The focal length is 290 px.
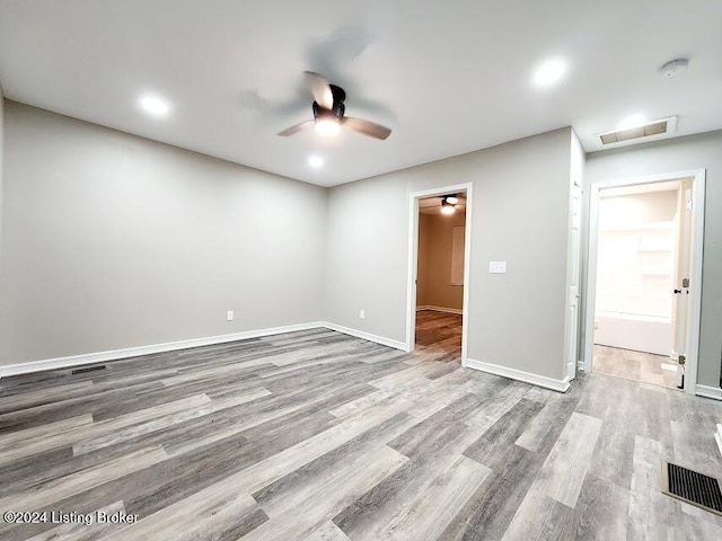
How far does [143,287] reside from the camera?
145 inches

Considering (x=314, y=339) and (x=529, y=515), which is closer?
(x=529, y=515)

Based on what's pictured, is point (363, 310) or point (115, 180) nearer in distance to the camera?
point (115, 180)

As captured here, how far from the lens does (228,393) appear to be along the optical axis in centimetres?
270

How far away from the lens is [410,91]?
8.20 feet

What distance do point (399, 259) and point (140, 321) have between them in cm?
352

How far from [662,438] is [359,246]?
4.02 m

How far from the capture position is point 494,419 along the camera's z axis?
7.84 ft

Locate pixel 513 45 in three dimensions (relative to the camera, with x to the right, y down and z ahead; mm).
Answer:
(998, -1470, 1917)

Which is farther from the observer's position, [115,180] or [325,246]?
[325,246]

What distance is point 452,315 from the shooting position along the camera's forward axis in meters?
7.60

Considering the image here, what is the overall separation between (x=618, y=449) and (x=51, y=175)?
5.64 meters

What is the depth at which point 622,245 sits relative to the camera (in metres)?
5.35

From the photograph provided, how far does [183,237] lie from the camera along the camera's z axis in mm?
3986

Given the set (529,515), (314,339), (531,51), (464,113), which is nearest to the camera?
(529,515)

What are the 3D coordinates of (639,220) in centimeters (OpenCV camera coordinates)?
(477, -86, 504)

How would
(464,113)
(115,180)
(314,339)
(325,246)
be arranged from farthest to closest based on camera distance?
1. (325,246)
2. (314,339)
3. (115,180)
4. (464,113)

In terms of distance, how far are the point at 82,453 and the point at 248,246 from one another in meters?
3.20

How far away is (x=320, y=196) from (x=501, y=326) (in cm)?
384

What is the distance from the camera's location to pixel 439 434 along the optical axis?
2.16 m

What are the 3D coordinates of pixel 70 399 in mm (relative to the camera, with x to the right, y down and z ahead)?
(-2468, 1097, 2494)

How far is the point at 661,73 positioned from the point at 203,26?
3.18 m

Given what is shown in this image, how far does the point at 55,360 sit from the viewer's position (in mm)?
3135
